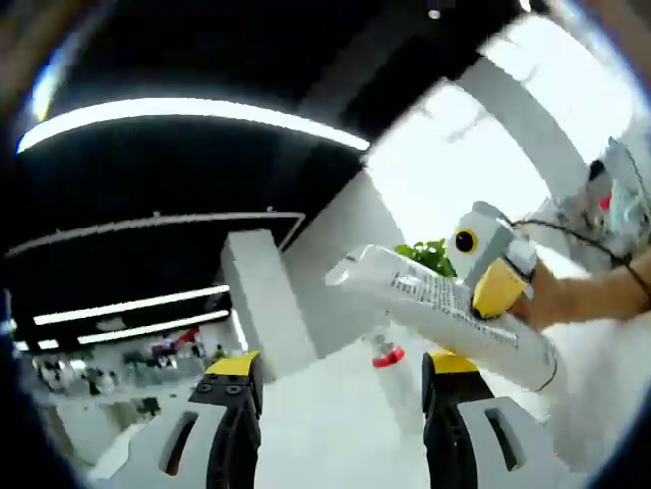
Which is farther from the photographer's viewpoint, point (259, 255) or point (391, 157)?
point (259, 255)

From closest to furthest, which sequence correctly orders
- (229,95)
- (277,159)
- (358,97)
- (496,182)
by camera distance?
(229,95) < (496,182) < (358,97) < (277,159)

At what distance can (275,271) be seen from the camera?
2.879m

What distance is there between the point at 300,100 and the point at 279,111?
42.6 cm

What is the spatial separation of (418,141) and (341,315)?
2.616 metres

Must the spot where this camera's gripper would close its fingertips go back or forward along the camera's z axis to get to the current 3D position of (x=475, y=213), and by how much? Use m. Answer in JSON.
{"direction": "forward", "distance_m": 0.066}

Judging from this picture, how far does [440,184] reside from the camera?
2049 mm

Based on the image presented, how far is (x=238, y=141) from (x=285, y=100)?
621mm

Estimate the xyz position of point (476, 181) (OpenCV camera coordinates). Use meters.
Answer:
(1.437, -0.770, 1.773)

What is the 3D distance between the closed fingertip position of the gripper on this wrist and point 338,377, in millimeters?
609

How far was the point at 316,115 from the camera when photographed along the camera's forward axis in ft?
6.289

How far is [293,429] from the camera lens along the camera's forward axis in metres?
0.334

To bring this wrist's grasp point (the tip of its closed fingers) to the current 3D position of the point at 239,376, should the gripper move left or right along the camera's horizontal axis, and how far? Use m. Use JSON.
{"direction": "left", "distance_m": 0.040}

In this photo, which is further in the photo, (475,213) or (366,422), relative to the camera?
(366,422)

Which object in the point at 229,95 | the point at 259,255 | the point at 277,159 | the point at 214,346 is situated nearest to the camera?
the point at 229,95

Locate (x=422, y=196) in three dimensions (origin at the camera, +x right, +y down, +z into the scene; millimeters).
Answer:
(971, -685, 2222)

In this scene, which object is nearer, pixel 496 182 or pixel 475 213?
pixel 475 213

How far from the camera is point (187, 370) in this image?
214.5 cm

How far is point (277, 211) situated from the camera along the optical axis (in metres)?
2.988

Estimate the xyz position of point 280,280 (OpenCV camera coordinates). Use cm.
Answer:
(-76.0, 31.8, 286.1)

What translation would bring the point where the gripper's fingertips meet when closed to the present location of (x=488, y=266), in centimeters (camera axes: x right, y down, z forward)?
(16.0, -4.1, 5.8)

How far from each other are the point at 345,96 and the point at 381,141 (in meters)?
0.825

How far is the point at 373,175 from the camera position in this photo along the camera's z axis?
8.571ft

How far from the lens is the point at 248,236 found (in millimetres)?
2855

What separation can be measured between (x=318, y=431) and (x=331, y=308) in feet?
10.025

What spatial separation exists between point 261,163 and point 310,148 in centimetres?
60.1

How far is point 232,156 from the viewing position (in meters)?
1.916
